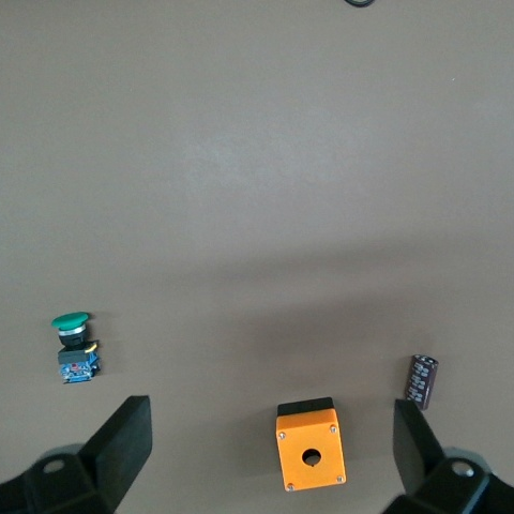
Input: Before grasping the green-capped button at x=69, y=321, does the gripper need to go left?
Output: Yep
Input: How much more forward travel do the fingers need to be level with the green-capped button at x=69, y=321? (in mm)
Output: 309 millimeters
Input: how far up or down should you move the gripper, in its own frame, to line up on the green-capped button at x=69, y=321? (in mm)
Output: Down 49 millimeters
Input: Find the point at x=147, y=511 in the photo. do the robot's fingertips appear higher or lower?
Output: Higher
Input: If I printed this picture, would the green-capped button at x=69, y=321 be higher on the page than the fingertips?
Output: Yep
